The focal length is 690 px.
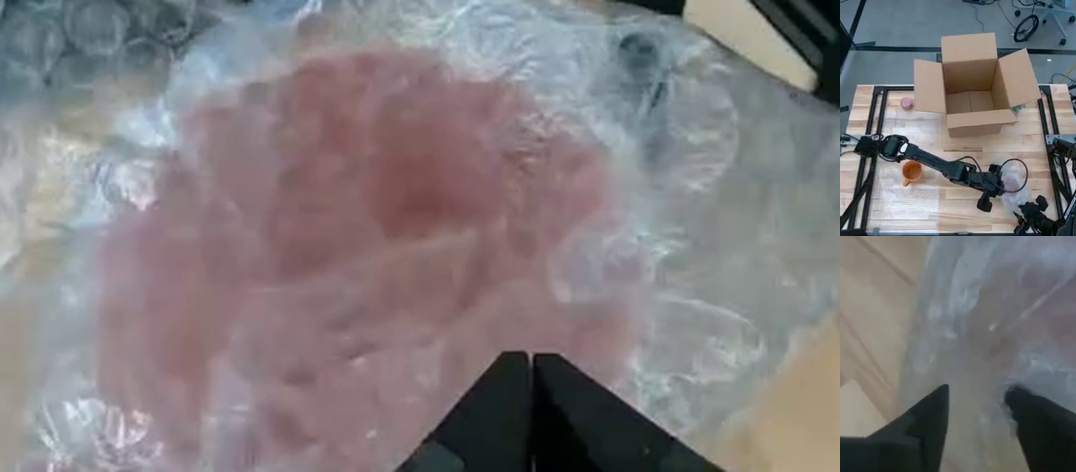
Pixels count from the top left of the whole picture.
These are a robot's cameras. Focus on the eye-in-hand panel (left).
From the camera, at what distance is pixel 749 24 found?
28.2cm

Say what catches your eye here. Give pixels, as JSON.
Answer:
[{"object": "wrapped pink mug", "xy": [363, 227]}]

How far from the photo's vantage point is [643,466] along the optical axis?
6.6cm

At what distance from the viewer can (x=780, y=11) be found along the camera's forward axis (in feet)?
0.923

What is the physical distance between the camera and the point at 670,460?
0.067 meters

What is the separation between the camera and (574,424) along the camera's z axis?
0.254ft
